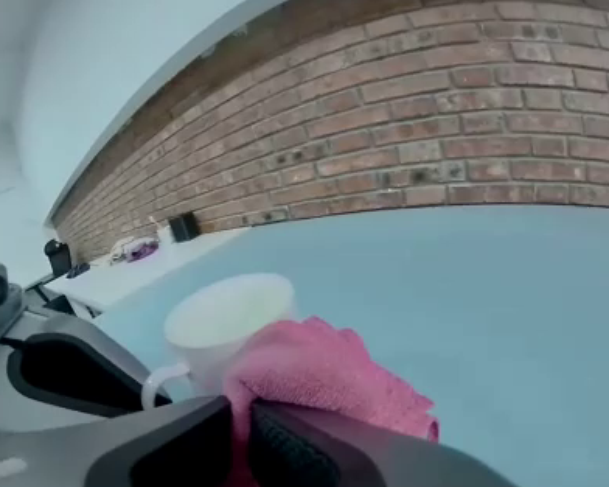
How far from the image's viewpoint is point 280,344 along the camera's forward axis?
9.6cm

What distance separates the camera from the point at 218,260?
0.54 meters

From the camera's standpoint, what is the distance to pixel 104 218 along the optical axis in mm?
1415

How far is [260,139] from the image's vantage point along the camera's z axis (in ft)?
2.52

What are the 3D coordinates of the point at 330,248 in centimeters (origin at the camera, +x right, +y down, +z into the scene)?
(5.0, 0.9, 46.6)

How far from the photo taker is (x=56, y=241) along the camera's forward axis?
5.891 feet

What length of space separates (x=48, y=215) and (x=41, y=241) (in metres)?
0.69

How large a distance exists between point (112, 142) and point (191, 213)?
787mm

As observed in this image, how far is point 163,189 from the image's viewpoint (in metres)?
1.03

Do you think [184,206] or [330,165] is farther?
[184,206]

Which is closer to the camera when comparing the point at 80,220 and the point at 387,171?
the point at 387,171

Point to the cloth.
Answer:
(341, 372)

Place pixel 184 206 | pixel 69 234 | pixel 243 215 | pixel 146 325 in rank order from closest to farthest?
1. pixel 146 325
2. pixel 243 215
3. pixel 184 206
4. pixel 69 234

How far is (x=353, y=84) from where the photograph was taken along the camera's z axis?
0.62 m

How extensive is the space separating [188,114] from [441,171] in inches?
35.32

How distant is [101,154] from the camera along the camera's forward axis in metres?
1.17

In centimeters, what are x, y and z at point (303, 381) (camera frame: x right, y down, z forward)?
(0.2, 5.5, 8.5)

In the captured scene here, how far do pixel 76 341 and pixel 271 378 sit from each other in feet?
0.36
